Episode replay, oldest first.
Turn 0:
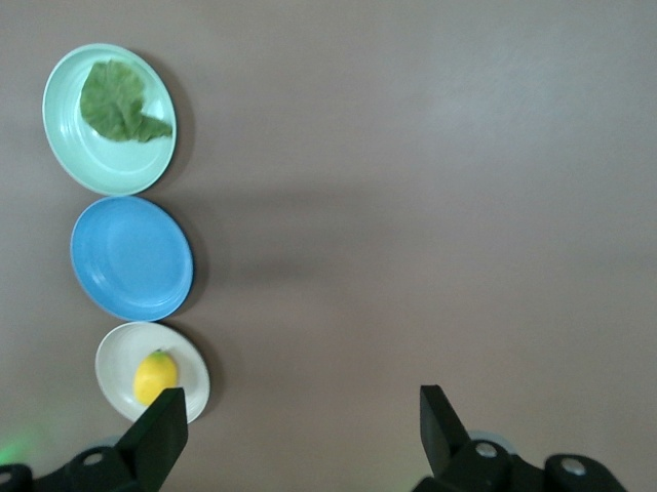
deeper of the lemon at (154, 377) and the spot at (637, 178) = The lemon at (154, 377).
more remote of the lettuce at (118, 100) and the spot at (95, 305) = The spot at (95, 305).
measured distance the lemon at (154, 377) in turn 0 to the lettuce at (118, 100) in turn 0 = 400 mm.
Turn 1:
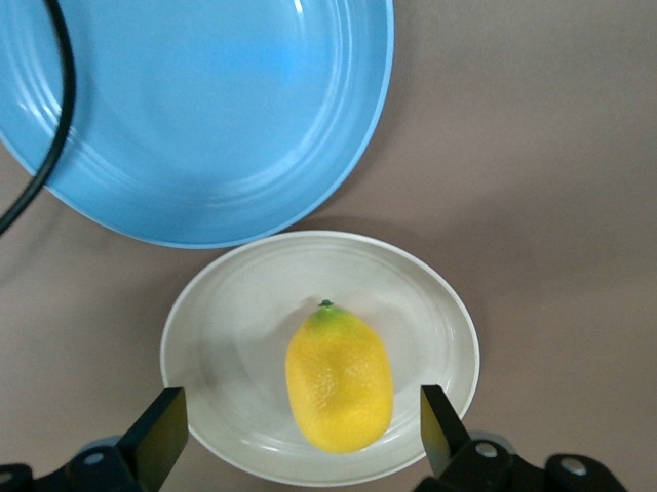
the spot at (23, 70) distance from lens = 187 mm.
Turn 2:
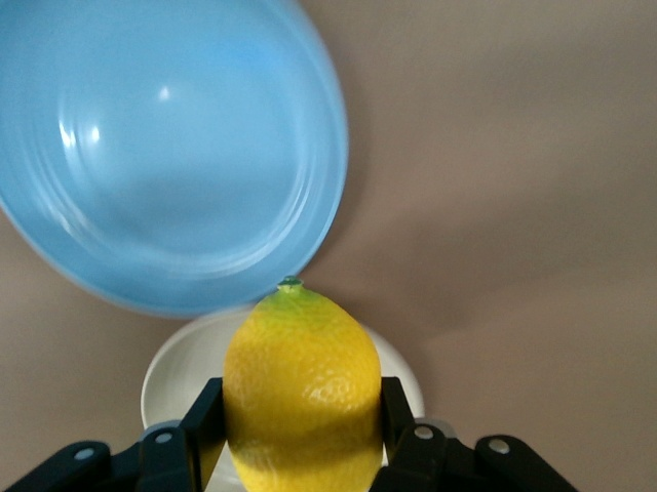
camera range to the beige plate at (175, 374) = 276 mm.
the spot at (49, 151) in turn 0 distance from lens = 594 mm.
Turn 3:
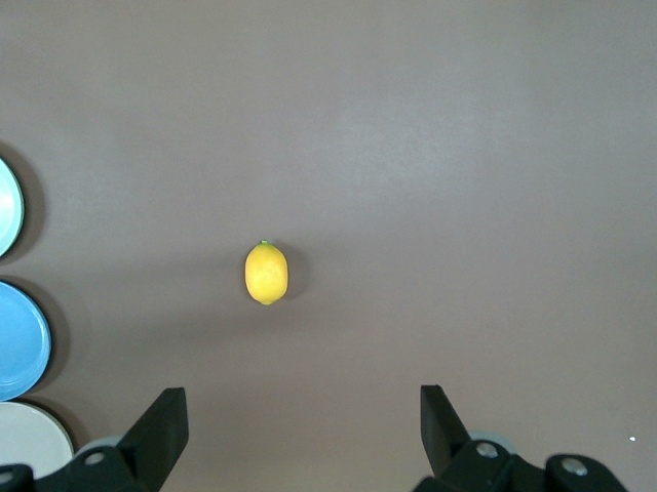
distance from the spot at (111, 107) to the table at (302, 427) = 570 mm.
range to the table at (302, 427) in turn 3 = 638 mm.
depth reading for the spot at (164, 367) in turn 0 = 607 mm.
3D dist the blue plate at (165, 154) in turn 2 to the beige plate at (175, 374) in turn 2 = 152 mm.
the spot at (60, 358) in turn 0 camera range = 690 mm.
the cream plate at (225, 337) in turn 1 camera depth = 252 mm.
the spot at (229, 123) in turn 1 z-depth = 203 mm.
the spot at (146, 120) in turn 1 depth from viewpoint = 204 mm.
